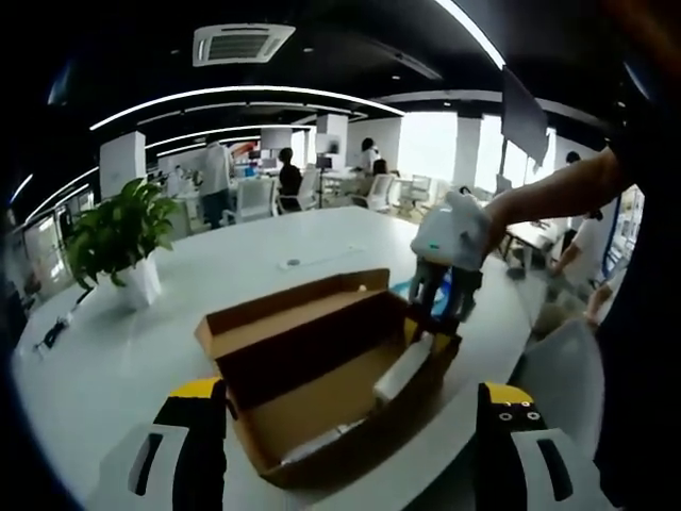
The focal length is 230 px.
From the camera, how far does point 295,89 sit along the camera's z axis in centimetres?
299.0

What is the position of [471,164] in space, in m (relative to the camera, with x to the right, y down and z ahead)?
(2.460, -2.356, 3.715)

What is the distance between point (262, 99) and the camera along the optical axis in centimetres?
357.1

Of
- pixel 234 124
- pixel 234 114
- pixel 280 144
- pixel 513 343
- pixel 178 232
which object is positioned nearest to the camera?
pixel 513 343

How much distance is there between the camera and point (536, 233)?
0.950 meters

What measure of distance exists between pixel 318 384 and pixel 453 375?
0.221 meters

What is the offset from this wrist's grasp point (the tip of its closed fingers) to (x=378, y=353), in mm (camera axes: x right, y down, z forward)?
(47, 77, 243)

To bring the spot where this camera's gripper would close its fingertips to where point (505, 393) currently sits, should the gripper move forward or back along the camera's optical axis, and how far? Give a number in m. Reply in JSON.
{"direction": "back", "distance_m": 0.045}

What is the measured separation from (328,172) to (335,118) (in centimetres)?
258.1

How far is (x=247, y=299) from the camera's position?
48.2 cm

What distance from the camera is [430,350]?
271mm

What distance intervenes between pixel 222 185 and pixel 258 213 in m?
0.713

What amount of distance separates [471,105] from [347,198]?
3.537 meters

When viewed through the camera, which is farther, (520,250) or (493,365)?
(520,250)

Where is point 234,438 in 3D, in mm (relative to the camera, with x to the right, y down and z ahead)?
(-156, 210, 211)

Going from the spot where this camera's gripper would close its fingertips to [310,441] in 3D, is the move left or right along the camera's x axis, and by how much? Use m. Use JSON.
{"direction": "left", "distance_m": 0.050}

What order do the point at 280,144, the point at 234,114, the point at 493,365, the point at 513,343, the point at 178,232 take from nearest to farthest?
the point at 493,365
the point at 513,343
the point at 178,232
the point at 280,144
the point at 234,114

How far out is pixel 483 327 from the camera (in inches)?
16.93

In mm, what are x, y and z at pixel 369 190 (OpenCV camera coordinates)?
(239, -1224, 2922)

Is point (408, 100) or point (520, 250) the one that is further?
point (408, 100)

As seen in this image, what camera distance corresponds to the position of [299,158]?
588.7cm

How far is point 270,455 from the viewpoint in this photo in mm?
197

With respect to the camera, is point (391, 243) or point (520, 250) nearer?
point (391, 243)

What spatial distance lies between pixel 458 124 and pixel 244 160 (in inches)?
236.73

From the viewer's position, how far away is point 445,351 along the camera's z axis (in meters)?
0.264

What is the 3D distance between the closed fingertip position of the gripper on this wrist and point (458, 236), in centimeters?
15.0

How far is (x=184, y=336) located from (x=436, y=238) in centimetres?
47.4
